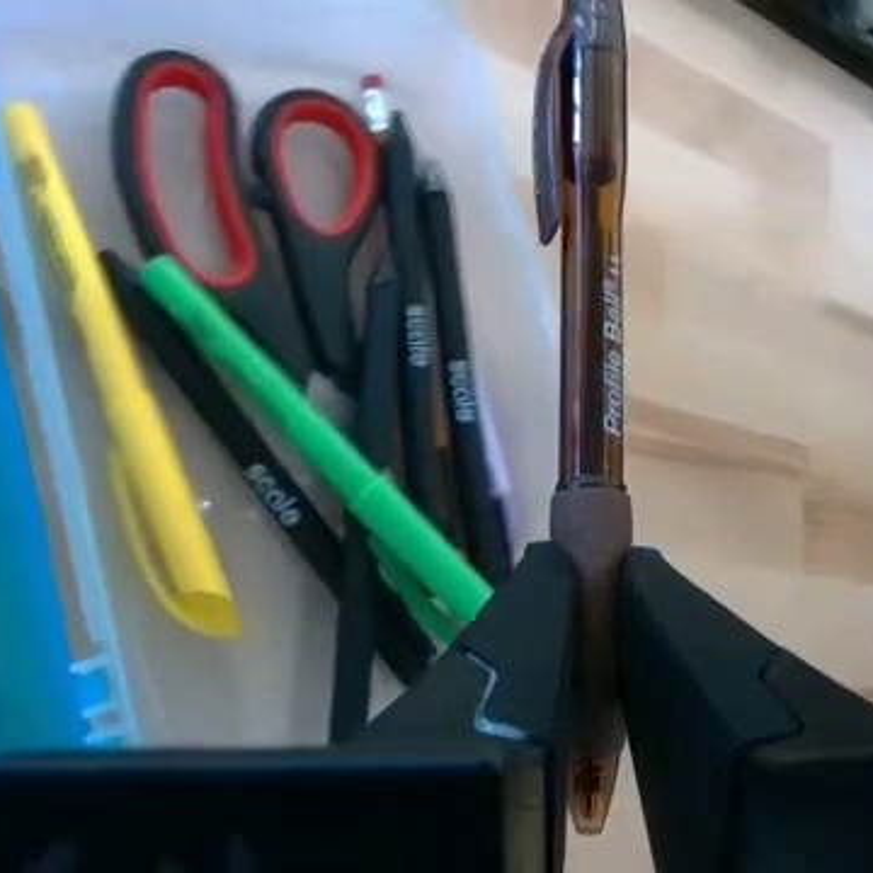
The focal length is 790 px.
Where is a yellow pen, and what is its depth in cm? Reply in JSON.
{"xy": [156, 498], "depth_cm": 18.2}
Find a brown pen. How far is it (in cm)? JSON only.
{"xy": [580, 76], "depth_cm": 10.9}
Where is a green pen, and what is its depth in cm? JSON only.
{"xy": [377, 500], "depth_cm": 19.3}
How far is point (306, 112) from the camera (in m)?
0.23
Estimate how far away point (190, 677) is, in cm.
19.1
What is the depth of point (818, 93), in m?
0.40
